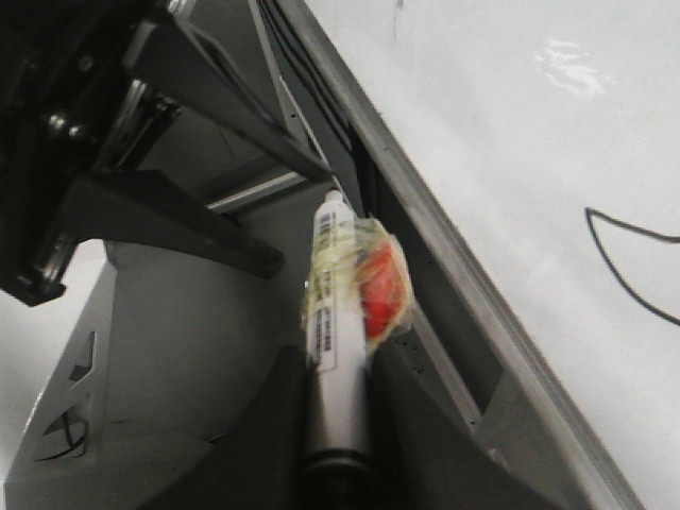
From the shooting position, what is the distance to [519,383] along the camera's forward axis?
245 mm

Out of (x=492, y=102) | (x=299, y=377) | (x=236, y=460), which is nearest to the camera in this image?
(x=236, y=460)

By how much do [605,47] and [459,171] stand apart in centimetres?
8.8

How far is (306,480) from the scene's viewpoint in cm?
8.4

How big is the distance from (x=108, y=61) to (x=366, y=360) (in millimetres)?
134

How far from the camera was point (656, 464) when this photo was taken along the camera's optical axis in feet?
0.661

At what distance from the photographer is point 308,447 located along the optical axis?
89 mm

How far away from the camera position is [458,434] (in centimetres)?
7.9

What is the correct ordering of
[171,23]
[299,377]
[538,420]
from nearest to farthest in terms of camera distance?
[299,377]
[171,23]
[538,420]

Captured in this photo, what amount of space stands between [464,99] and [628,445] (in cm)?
18.0

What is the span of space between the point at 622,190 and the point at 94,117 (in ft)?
0.672

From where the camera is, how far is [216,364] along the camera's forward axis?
1178 millimetres

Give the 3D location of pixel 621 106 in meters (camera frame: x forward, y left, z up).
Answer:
(0.219, -0.115, 0.057)

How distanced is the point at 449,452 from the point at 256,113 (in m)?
0.129

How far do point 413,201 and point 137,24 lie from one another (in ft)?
0.596

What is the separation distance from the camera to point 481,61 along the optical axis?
10.73 inches

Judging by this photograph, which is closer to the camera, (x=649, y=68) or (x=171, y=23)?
(x=171, y=23)

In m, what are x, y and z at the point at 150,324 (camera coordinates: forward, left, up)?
(1.257, 0.466, -0.194)

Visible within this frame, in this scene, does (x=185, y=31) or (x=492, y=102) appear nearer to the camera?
(x=185, y=31)

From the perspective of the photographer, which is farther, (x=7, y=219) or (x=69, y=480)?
(x=69, y=480)

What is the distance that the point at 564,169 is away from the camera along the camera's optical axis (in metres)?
0.236

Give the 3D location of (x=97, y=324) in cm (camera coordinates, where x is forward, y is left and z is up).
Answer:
(45.7, 21.5, -7.0)

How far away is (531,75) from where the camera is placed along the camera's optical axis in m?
0.250
